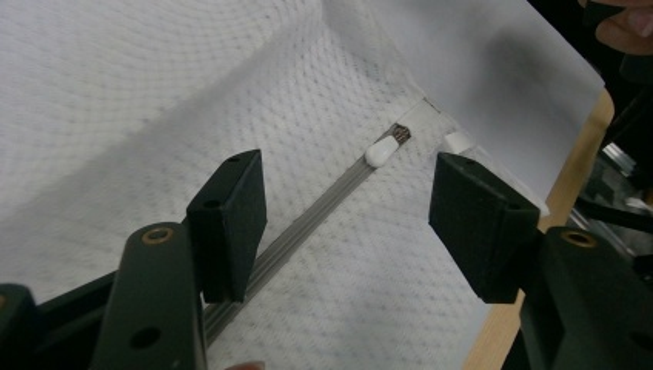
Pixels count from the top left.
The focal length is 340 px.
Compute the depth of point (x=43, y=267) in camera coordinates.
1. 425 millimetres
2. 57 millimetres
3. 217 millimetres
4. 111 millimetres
4
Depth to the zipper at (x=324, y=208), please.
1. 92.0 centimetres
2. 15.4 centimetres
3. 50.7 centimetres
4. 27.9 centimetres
2
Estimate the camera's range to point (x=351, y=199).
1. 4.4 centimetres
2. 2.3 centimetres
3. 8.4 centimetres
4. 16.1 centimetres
4
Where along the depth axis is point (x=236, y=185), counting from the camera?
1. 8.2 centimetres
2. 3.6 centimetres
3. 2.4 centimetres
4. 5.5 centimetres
1
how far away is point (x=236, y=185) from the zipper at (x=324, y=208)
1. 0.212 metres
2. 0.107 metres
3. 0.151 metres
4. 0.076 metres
4
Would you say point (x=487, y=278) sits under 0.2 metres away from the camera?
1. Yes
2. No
1
